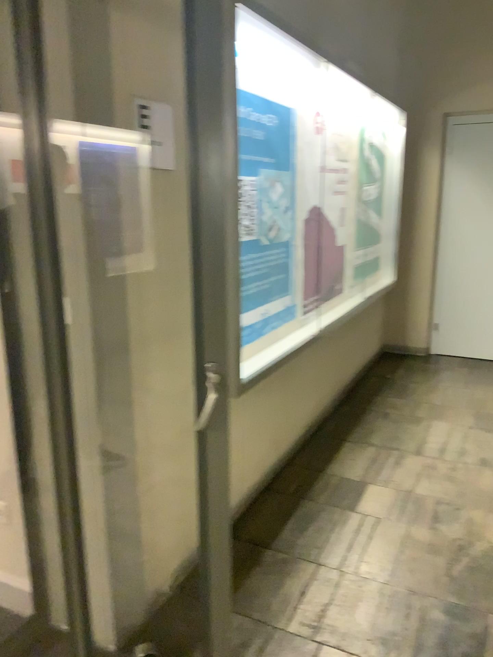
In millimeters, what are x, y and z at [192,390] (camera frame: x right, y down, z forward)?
(-149, 194, 1544)

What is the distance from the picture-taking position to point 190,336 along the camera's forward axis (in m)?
1.58

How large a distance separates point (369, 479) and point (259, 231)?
151cm

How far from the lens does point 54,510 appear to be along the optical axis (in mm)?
1414

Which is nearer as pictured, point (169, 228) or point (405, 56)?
point (169, 228)

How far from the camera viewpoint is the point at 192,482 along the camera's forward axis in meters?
2.14

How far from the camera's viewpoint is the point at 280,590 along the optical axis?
2139mm

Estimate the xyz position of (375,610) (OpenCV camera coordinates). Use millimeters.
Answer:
(484, 1082, 2045)

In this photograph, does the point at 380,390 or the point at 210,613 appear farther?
the point at 380,390

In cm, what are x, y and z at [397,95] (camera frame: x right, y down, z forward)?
(131, -195, 472)

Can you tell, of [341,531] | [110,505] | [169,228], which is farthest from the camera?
[341,531]

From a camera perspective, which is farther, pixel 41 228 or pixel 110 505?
pixel 110 505

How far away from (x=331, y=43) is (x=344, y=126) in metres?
0.46

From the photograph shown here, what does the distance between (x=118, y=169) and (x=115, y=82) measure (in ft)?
0.66

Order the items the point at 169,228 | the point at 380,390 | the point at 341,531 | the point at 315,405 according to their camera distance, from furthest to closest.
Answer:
the point at 380,390 > the point at 315,405 > the point at 341,531 > the point at 169,228

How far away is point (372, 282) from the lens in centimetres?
422

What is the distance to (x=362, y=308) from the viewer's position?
13.9 ft

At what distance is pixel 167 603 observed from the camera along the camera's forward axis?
1587 millimetres

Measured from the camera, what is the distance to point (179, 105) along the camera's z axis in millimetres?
1288

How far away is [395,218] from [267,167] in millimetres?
2627

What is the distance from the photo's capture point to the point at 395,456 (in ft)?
10.6

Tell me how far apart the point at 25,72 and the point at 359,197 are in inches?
114

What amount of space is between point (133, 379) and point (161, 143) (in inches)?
29.1
